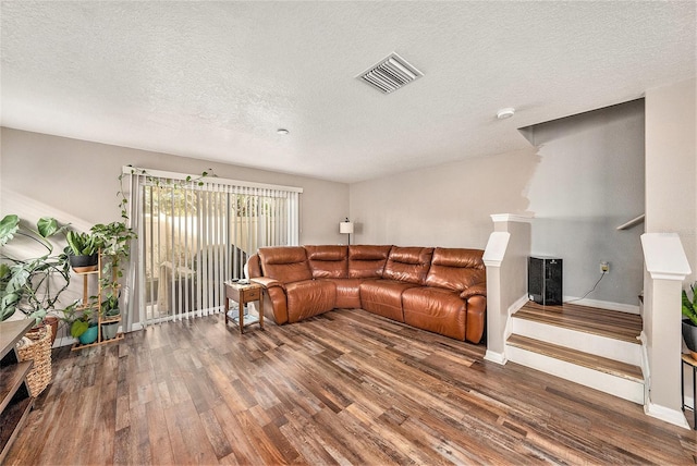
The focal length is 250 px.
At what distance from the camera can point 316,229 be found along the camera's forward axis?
17.2ft

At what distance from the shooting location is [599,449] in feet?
4.57

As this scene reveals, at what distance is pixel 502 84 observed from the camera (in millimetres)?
1851

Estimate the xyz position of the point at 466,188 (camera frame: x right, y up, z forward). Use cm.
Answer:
(187, 70, 388)

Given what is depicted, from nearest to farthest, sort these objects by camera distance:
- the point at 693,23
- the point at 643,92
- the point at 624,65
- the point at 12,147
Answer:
the point at 693,23
the point at 624,65
the point at 643,92
the point at 12,147

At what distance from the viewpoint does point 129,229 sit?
3.17 m

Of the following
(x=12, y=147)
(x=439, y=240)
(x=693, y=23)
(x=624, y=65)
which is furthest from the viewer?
(x=439, y=240)

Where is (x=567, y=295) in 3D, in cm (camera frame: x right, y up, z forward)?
(268, -76, 300)

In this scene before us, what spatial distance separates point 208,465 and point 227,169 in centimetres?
374

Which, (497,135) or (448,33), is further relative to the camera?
(497,135)

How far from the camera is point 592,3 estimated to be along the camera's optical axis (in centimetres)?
119

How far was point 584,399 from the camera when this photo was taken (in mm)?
1811

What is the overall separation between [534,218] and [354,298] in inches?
108

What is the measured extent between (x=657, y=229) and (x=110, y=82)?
162 inches

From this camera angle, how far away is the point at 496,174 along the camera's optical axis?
357cm

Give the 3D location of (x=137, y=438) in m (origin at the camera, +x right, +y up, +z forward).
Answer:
(-1.27, -1.24, 1.48)

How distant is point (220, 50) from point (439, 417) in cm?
271

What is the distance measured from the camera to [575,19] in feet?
4.18

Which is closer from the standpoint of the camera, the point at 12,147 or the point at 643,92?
the point at 643,92

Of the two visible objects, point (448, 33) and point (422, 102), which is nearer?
point (448, 33)

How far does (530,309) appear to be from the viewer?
277 centimetres

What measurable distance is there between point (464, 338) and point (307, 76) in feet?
9.72

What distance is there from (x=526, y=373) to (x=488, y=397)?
1.96 feet
